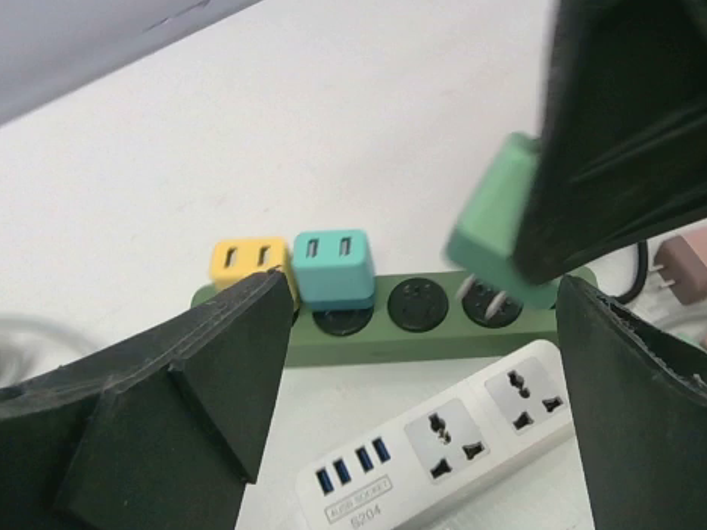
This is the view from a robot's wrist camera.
Suppose the green power strip and the yellow plug at x=236, y=258 swapped spots. In the image, which side of the yellow plug at x=236, y=258 would the green power strip then be on: right or left?
A) right
B) left

B)

Printing this photo line by line beginning at the top, would the teal plug at x=485, y=233 start printing later than the green power strip?
A) yes
B) no

B)

Which side of the gripper, from the camera's view, would an incorrect description put the teal charger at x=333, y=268 on, left or right?
A) left
B) right

B)

If the teal charger were moved to the other side of the green power strip, which way would it travel in the picture, right or left?
A) right
B) left

A)

Which side edge of the frame is the yellow plug at x=236, y=258 farthest from: right or left?
A) left
B) right

B)

Treating the image as a 2D array with row 0 at the bottom, is the green power strip in a lower-numbered row than the teal plug at x=485, y=233?
A) no
B) yes

B)

